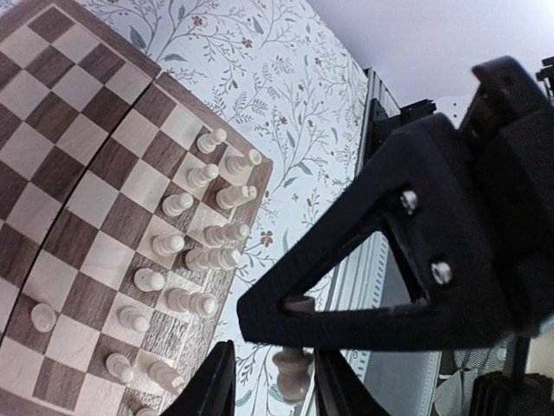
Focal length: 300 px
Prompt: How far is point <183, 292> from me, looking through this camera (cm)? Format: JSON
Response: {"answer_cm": 19.8}

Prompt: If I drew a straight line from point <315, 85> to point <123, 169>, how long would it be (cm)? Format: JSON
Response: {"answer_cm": 34.3}

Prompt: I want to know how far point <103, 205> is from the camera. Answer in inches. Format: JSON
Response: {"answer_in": 6.9}

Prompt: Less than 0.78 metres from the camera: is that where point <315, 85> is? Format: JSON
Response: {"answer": true}

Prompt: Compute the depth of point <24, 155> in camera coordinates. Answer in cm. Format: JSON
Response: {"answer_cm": 14.1}

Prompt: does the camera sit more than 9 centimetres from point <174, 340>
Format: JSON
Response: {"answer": true}

